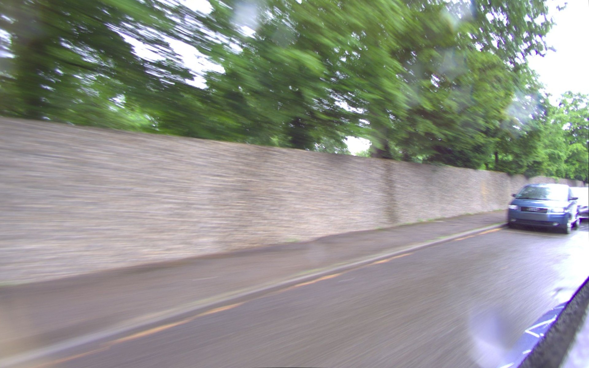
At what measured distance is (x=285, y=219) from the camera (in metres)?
7.24

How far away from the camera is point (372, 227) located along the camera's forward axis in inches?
367

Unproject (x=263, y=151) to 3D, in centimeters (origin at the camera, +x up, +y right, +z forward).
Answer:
(63, -60, 691)

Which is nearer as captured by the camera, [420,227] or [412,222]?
[420,227]

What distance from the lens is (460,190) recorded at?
13.8 m

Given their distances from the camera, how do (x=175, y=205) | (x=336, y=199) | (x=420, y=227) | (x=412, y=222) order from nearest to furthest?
(x=175, y=205) < (x=336, y=199) < (x=420, y=227) < (x=412, y=222)

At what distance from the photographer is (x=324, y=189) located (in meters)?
8.17

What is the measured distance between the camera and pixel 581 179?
36.1 meters

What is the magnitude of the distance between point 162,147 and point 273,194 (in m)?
2.61

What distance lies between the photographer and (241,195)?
650 cm

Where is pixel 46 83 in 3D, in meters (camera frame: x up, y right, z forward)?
(1.66, -4.35, 5.42)

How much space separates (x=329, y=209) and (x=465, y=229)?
14.9 feet

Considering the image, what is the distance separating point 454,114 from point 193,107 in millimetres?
8483

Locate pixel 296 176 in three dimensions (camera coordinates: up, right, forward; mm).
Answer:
(104, 150, 7548)

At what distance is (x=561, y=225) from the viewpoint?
945 cm

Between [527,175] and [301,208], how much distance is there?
20988 mm

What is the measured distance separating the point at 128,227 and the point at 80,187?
926 millimetres

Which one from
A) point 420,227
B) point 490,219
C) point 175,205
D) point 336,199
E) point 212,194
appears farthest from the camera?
point 490,219

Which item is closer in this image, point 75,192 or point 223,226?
point 75,192

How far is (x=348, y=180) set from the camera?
8.83 m

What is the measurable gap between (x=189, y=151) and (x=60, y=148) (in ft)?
6.47

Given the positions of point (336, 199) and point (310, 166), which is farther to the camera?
point (336, 199)

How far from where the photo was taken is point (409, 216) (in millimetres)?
10837
